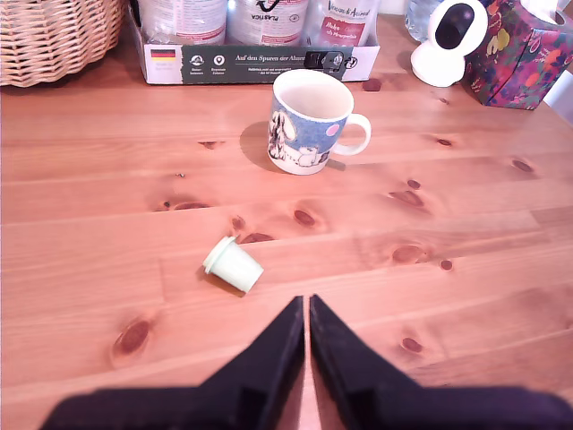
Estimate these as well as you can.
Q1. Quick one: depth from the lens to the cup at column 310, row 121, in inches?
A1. 15.0

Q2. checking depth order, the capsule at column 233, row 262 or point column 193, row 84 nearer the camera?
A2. capsule at column 233, row 262

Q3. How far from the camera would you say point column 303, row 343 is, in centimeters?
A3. 12.1

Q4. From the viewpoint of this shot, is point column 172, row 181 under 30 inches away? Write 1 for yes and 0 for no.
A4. 1

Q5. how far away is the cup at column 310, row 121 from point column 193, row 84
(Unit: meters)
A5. 0.197

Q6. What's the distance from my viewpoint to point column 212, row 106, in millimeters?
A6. 486

